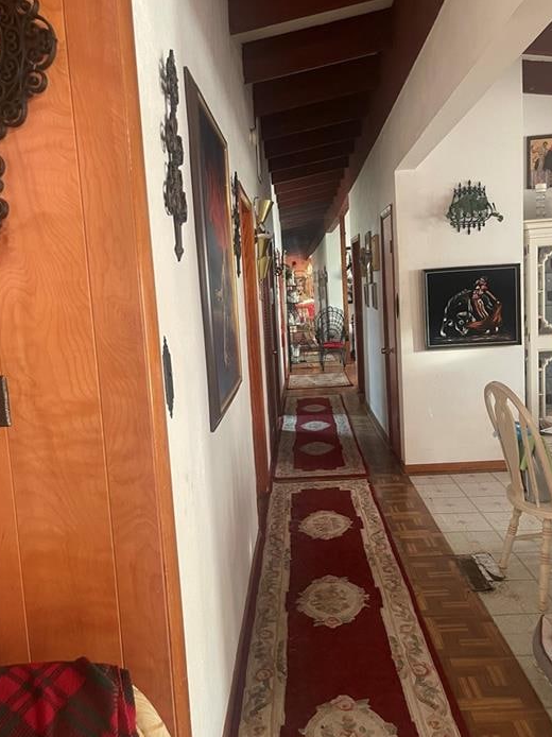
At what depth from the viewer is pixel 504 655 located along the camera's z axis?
2.17 meters

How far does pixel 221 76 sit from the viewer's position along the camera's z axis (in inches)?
99.2

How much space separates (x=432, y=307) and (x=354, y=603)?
7.64 ft

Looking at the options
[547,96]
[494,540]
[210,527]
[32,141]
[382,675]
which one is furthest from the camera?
[547,96]

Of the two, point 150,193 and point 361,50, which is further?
point 361,50

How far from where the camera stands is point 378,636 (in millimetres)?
2321

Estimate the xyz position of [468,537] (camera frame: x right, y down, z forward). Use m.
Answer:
(1.06, 0.93, 3.19)

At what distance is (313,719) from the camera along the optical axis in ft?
6.21

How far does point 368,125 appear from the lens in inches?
199

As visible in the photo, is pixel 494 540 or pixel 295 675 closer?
pixel 295 675

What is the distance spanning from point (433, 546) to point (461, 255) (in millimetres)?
2118

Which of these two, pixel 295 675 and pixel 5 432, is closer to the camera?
pixel 5 432

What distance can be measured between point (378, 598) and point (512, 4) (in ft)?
7.65

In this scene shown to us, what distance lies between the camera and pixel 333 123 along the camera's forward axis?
5.09 meters

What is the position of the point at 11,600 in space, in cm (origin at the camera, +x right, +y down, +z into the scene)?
(-55, 48, 120)

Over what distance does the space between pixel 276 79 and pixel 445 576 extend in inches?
135

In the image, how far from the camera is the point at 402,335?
4.28 metres

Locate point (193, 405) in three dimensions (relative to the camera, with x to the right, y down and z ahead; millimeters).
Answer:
(-226, 100, 1585)

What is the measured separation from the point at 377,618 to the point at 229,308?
144cm

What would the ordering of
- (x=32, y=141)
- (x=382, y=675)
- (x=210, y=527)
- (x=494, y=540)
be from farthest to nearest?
(x=494, y=540), (x=382, y=675), (x=210, y=527), (x=32, y=141)

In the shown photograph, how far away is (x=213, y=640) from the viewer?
1.72 meters

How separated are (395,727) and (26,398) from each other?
1.55 meters

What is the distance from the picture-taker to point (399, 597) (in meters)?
2.60
